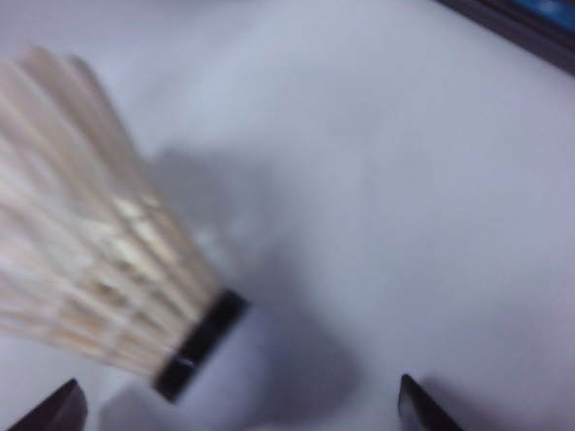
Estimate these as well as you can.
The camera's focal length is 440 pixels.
> Judging by depth only, is the surface at (396,354) nearer to the viewer than the surface at (508,67)? Yes or no?
Yes
> Next, the distance between the surface at (559,155) and the surface at (442,114). (Unit: cm) Roughly is fine. Number only.
4
> Which of these is closer to the viewer: the surface at (105,49) or the surface at (241,193)?
surface at (241,193)
> Report the depth value at the surface at (559,155). (Unit: cm) Roughly is fine. Number only.
13
